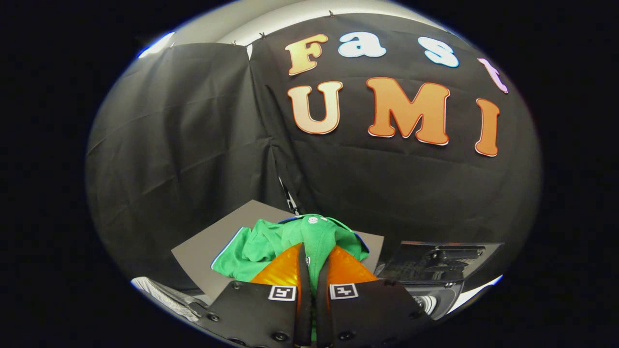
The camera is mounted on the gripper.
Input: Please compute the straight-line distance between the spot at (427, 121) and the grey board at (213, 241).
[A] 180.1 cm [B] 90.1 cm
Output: [B] 90.1 cm
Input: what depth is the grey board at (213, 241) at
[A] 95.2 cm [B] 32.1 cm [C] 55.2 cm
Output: [B] 32.1 cm
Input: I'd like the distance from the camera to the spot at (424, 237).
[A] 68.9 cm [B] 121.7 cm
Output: [A] 68.9 cm
